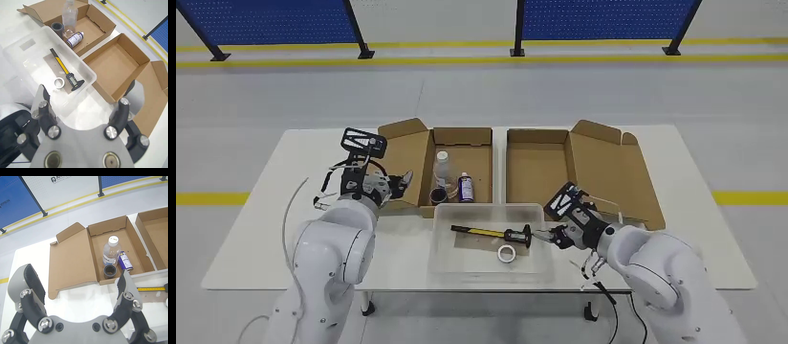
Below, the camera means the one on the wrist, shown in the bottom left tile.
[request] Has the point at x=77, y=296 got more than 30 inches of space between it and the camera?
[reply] No.
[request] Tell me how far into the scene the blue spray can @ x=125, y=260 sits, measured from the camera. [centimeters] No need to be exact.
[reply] Estimated at 39 centimeters.
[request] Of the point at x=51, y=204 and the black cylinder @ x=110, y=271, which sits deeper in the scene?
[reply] The point at x=51, y=204 is further.
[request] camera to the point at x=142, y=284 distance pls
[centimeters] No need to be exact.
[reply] Its depth is about 37 centimeters.
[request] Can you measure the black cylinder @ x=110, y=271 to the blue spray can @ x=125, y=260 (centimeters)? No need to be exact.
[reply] I'd say 8 centimeters.
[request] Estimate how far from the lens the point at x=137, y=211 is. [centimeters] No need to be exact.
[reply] I'd estimate 166 centimeters.
